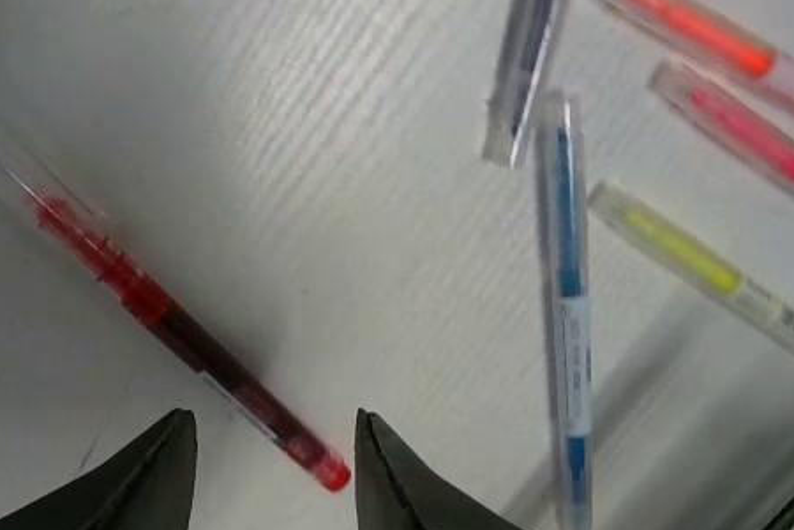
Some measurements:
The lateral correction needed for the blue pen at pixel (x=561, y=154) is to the right.
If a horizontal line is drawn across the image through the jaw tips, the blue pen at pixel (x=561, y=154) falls above it.
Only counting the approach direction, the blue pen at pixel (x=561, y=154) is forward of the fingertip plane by 6.9 cm.
